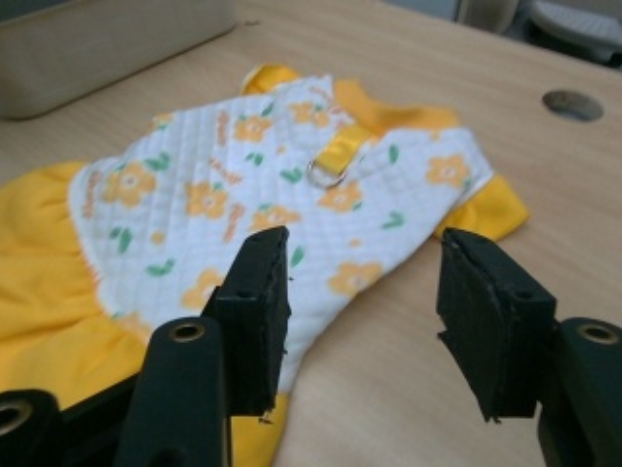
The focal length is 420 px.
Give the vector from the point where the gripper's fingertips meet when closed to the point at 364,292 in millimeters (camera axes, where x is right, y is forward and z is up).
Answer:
(16, 117, -26)

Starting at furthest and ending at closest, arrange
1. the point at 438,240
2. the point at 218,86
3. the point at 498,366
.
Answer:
the point at 218,86
the point at 438,240
the point at 498,366

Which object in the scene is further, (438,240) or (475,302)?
(438,240)

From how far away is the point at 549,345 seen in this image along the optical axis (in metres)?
0.068

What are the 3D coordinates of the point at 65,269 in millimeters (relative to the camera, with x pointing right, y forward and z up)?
(-131, 229, -19)

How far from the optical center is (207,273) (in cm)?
22.3

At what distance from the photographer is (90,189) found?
0.255 meters

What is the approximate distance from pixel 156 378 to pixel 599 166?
33.7 cm

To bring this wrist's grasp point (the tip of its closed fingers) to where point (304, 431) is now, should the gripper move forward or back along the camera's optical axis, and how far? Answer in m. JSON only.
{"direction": "forward", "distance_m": 0.071}

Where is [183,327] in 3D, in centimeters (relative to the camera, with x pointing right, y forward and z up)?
(-2.1, 7.0, -1.5)

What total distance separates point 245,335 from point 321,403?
134 mm

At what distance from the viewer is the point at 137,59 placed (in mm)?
381

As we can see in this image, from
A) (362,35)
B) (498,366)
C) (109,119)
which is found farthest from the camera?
(362,35)

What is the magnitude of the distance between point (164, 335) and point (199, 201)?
0.660ft

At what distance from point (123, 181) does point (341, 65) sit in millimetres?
238

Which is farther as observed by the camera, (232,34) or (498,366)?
(232,34)

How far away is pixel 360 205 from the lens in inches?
10.01

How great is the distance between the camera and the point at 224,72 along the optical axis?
1.283ft

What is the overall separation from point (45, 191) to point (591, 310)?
318 mm

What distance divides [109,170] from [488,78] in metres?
0.323

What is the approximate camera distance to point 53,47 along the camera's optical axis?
1.062ft

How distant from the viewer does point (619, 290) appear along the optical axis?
0.226m

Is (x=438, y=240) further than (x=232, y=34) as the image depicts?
No

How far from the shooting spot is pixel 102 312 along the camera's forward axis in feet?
0.698

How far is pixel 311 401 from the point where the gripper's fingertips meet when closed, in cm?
10.7

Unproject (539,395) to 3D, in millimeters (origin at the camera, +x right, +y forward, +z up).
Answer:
(39, 71, -28)

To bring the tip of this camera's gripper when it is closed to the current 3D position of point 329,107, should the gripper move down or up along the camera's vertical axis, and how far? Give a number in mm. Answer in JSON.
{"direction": "up", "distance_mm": 98}
